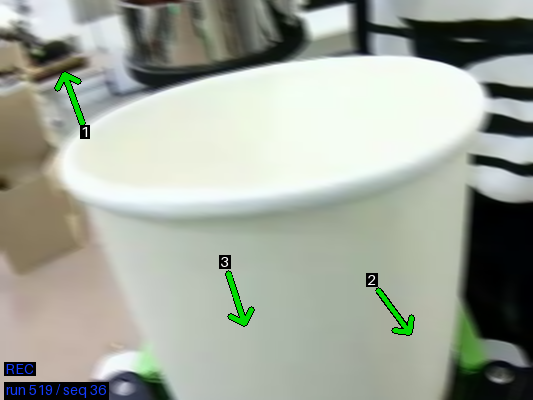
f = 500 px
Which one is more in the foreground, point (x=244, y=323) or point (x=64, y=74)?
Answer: point (x=244, y=323)
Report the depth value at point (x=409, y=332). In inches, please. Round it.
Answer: 3
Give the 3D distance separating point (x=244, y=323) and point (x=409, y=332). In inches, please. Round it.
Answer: 1
